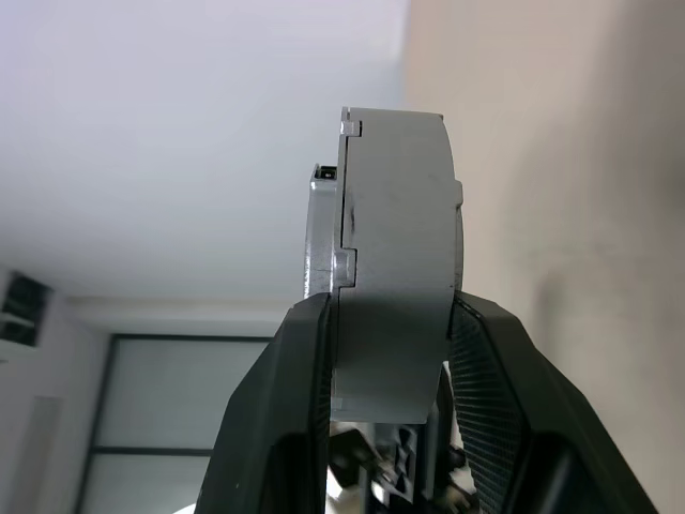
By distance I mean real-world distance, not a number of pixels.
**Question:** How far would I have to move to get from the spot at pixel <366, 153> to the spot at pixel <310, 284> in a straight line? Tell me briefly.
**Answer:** 34 millimeters

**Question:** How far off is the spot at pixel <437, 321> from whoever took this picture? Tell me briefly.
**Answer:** It's roughly 90 millimeters from the lens.

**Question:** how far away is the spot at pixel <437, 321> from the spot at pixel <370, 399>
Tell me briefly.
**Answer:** Roughly 26 millimeters.

